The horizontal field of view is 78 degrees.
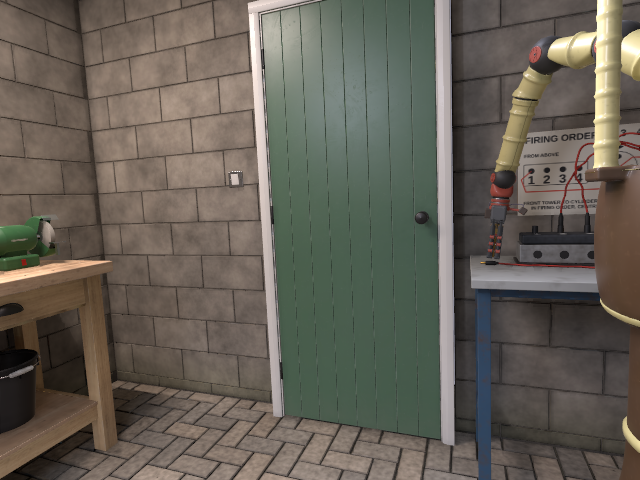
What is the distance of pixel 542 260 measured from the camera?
145.8cm

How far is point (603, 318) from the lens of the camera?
1621mm

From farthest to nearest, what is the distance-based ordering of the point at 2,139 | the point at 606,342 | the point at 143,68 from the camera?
the point at 143,68 > the point at 2,139 > the point at 606,342

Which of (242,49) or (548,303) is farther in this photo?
(242,49)

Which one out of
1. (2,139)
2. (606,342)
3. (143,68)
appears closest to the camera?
(606,342)

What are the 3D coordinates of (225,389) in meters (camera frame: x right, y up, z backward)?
(-0.551, -0.871, -2.317)

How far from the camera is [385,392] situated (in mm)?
1870

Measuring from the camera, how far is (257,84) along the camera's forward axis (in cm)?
189.7

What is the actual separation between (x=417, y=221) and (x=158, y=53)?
1710mm

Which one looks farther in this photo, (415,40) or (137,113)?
(137,113)

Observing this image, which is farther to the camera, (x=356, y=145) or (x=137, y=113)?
(x=137, y=113)

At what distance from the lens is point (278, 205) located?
1950mm

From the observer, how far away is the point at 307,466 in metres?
1.679

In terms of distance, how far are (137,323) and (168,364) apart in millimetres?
326

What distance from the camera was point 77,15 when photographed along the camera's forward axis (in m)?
2.365

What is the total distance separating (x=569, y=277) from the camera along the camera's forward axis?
1246mm

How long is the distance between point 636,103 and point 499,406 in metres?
1.360

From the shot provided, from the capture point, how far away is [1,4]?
197.3cm

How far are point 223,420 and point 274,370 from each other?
376 mm

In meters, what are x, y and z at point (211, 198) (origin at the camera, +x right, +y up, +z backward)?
(-0.600, 0.230, -2.200)

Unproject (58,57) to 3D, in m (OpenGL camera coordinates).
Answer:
(-1.478, 1.032, -2.247)

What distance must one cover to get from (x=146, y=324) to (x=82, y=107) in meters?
1.367

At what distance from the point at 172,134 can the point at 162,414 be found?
154.1cm
